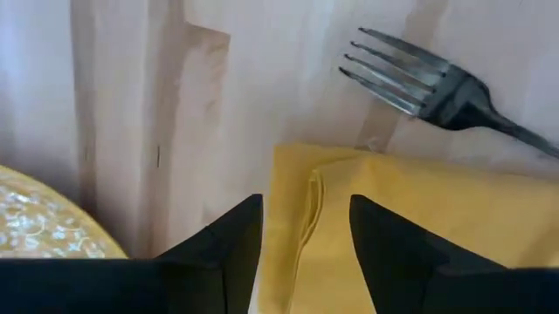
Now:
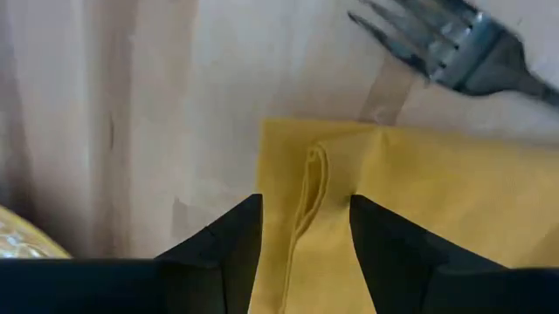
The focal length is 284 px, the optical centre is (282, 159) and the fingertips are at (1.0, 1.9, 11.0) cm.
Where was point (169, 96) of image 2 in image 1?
[205, 125]
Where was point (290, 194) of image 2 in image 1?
[297, 206]
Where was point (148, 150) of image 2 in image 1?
[186, 166]
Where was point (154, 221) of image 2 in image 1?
[186, 223]
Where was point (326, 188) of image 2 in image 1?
[322, 205]
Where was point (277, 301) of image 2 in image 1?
[285, 302]
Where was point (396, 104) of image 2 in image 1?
[386, 134]
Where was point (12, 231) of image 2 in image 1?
[79, 226]
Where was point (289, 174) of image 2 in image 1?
[296, 189]
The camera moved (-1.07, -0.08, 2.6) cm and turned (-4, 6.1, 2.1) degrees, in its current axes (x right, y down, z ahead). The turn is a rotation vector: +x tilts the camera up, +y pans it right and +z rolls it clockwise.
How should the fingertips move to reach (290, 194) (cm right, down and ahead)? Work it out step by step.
In image 1: (297, 206)
Lens distortion: small
Corrected for the turn = (297, 206) rotated by (4, -6.1, -2.1) degrees = (268, 186)
Disparity in x = 268 - 290 = -22 px
Pixels from centre = 268 - 282 = -14 px
Depth = (focal length * move right - pixels from centre * move ahead) / disparity = (284 * (-1.07) - (-14) * 2.6) / (-22) = (-303.88 - (-36.4)) / (-22) = -267.48 / (-22) = 12.2 cm
Right of the camera = (x - centre x) * depth / focal length = (290 - 282) * 12.2 / 284 = 0.3 cm
Down from the camera = (y - centre y) * depth / focal length = (194 - 159) * 12.2 / 284 = 1.5 cm
From the fingertips = (right, down, depth) - fingertips = (0.3, 1.5, 12.2) - (1.0, 1.9, 11.0) = (-0.7, -0.4, 1.2) cm
If I closed now, would that point be between the fingertips? maybe
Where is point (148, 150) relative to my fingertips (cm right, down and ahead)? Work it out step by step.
In image 1: (186, 166)
Lens distortion: small
Corrected for the turn = (186, 166) rotated by (4, -6.1, -2.1) degrees = (151, 150)
Disparity in x = 151 - 148 = 3 px, too small to triangulate
Depth by eye ~ 12.8 cm
Right of the camera = (x - centre x) * depth / focal length = (148 - 282) * 12.8 / 284 = -6.0 cm
Down from the camera = (y - centre y) * depth / focal length = (150 - 159) * 12.8 / 284 = -0.4 cm
From the fingertips = (right, down, depth) - fingertips = (-6.0, -0.4, 12.8) - (1.0, 1.9, 11.0) = (-7.0, -2.3, 1.8) cm
If I closed now, would that point be between the fingertips? no
